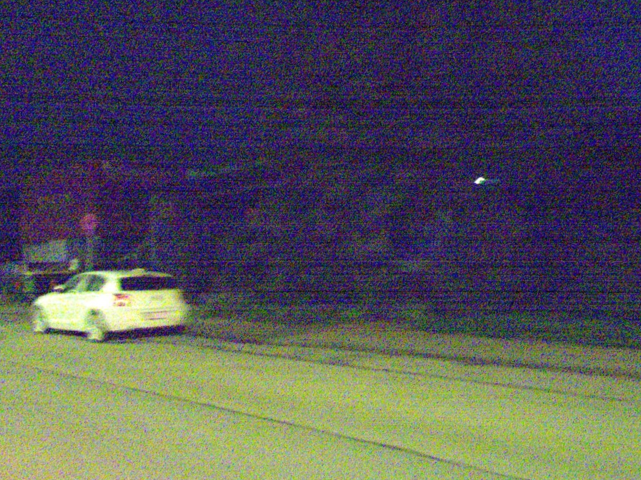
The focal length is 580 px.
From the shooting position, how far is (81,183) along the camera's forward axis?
3472 cm

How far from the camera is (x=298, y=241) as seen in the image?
1494 cm

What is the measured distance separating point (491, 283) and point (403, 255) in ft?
48.7

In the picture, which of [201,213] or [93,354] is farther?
[201,213]

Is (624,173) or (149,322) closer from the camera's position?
(149,322)

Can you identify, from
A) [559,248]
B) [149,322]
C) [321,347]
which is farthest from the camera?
[559,248]

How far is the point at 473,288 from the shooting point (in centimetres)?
1082

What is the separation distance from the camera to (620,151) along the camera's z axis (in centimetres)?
1731

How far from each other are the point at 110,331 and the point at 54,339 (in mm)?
2494

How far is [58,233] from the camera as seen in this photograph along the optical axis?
36.7m

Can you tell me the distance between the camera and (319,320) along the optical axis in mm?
13162

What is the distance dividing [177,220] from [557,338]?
78.0 ft

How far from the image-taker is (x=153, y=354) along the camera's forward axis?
10759mm

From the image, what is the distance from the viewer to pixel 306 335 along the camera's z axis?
12.0m

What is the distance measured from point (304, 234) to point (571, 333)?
6.38 m

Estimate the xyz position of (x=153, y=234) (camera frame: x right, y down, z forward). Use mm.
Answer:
(-7910, -227, 29417)

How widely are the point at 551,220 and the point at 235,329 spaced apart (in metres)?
9.11

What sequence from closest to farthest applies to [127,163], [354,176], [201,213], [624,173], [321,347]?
[321,347]
[354,176]
[624,173]
[201,213]
[127,163]

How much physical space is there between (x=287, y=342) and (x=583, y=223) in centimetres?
946

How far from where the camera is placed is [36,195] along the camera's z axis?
3897cm

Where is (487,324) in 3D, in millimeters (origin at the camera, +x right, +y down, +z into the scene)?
(3046, 1490, 10237)

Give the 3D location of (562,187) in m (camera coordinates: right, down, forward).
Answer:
(6.83, -1.46, 15.61)
